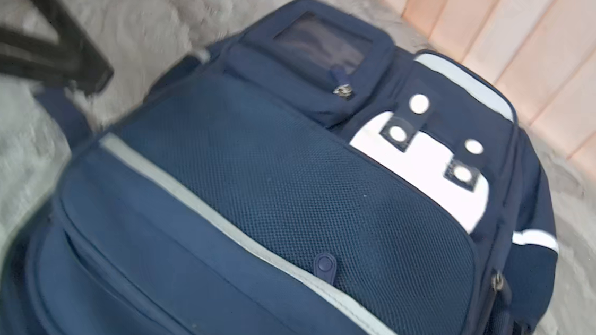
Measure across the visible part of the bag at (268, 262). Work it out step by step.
Actual size: about 38.3 cm
Edge pixels: (4, 260), (554, 265)
Size in pixels = sqrt((554 - 4)^2 + (265 - 260)^2) = 550 px
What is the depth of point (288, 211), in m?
0.225
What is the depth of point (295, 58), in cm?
31.7
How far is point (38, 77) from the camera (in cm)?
15.3
